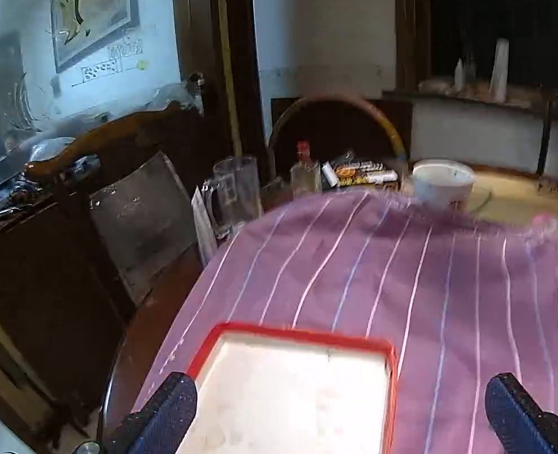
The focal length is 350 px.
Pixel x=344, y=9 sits 5 feet from the camera.
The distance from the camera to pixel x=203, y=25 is 5 feet.
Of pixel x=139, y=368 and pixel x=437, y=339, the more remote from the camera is pixel x=139, y=368.
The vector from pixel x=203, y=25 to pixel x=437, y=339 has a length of 5 feet.
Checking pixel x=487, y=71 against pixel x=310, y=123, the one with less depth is pixel x=487, y=71.
